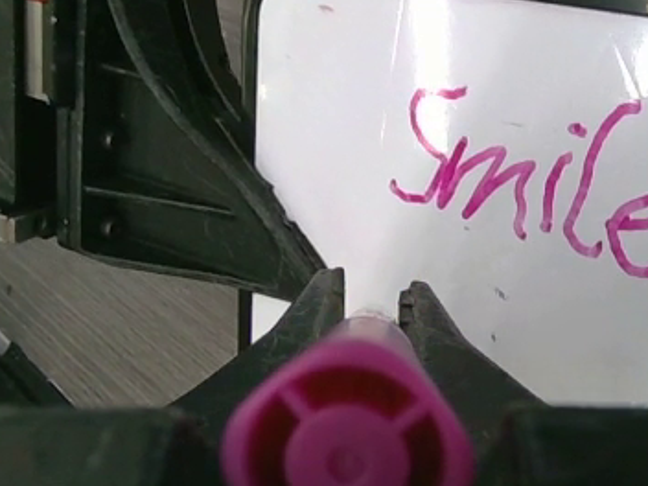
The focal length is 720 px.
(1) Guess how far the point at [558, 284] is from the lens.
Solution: Around 182 mm.
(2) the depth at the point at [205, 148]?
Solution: Roughly 219 mm from the viewpoint.
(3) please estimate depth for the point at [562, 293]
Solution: 182 mm or so.
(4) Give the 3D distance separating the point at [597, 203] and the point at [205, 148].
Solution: Best guess: 115 mm.
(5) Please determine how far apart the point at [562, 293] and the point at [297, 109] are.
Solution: I'd say 92 mm.
